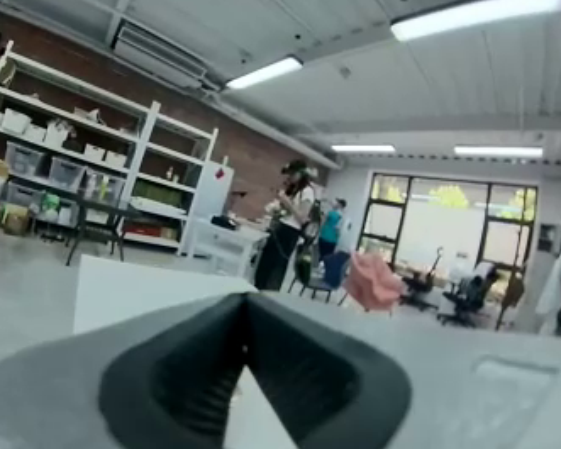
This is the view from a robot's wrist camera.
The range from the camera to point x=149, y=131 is 110.3 in.
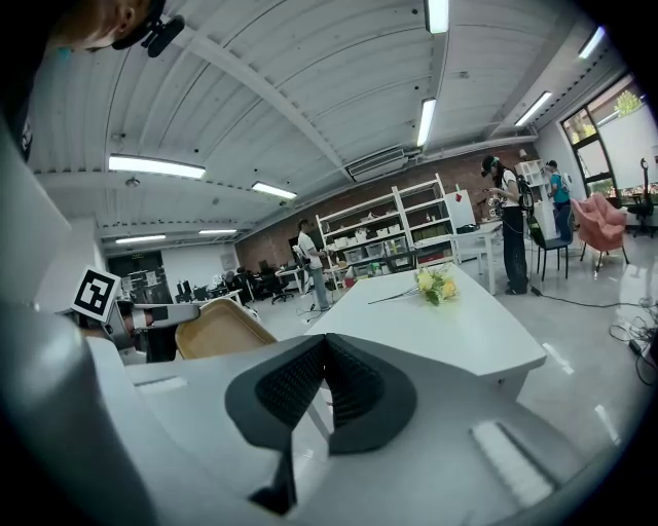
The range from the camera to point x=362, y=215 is 155.3 in.
